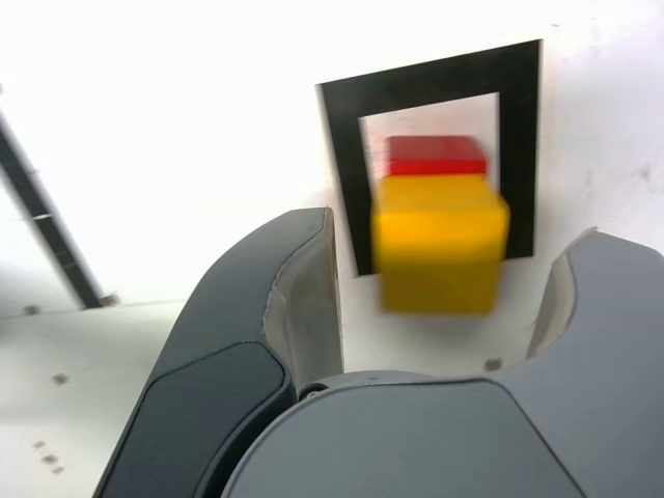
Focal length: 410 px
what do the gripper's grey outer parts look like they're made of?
they look like they're made of smooth, hard plastic.
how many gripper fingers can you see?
two fingers
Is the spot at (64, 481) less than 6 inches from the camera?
no
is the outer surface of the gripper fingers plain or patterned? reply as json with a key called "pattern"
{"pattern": "plain"}
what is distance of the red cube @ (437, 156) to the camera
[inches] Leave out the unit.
6.7
